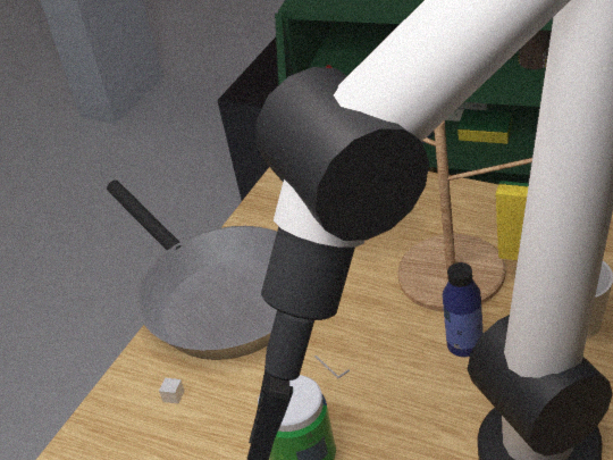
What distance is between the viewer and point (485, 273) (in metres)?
1.437

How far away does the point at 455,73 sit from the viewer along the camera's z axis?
0.835m

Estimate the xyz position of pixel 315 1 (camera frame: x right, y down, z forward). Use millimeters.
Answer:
(17, -444, 2077)

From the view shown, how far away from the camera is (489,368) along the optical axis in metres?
1.121

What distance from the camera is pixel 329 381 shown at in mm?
1353

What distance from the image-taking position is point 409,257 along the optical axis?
1484mm

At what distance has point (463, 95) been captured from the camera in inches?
33.64

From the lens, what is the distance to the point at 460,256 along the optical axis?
4.822 ft

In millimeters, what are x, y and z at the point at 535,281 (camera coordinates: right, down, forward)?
(219, 49, 1015)

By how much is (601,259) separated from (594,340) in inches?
14.13

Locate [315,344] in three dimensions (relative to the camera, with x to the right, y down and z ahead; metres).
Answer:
(0.011, 0.150, 1.404)

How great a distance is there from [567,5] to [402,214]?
0.713 ft

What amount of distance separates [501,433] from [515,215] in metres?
0.290

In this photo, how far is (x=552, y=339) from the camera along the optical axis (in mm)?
1044

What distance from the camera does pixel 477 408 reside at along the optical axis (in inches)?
50.56
